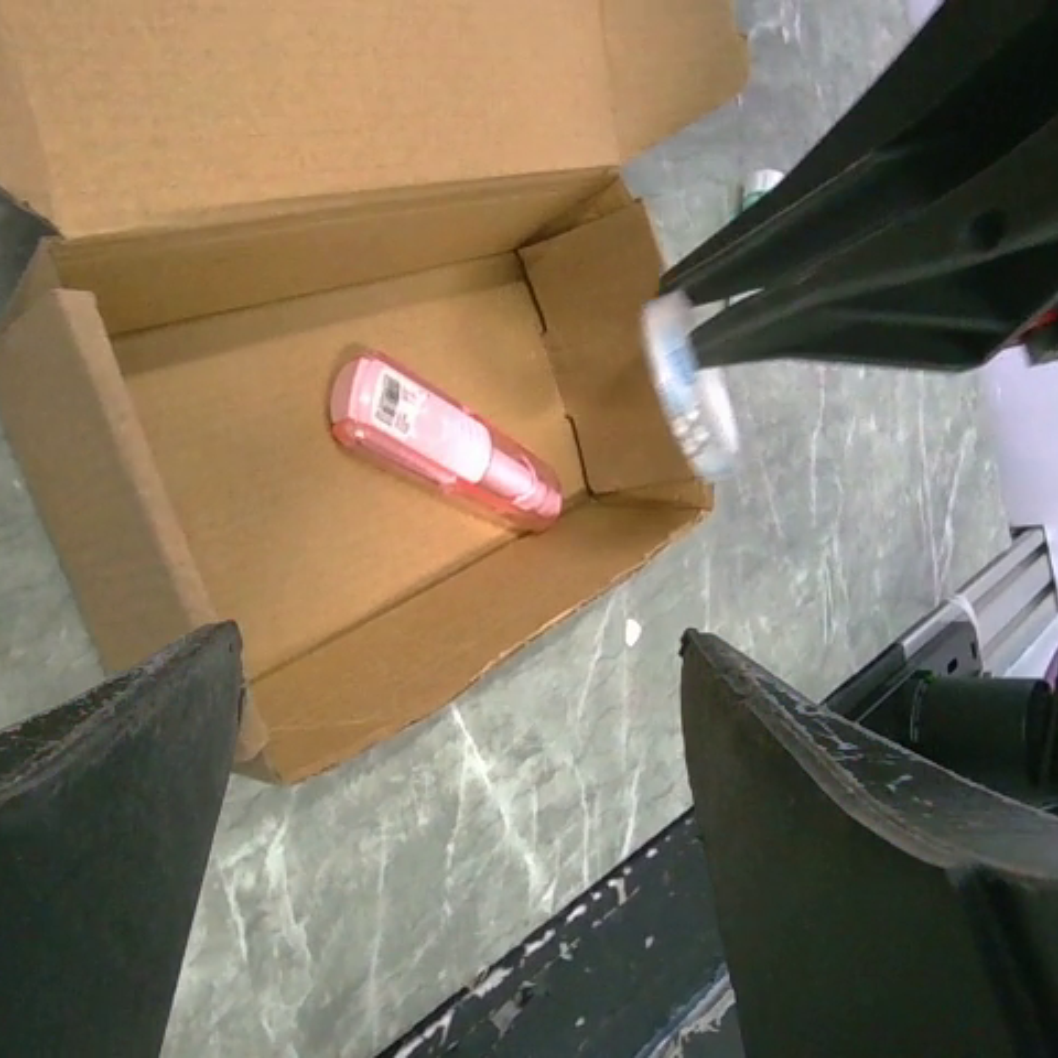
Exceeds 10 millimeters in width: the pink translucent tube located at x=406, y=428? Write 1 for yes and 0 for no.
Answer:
1
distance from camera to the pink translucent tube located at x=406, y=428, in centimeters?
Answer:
about 25.7 centimeters
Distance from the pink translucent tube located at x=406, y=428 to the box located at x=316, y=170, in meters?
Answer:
about 0.076 meters
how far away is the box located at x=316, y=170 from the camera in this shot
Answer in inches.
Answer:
about 7.9 inches
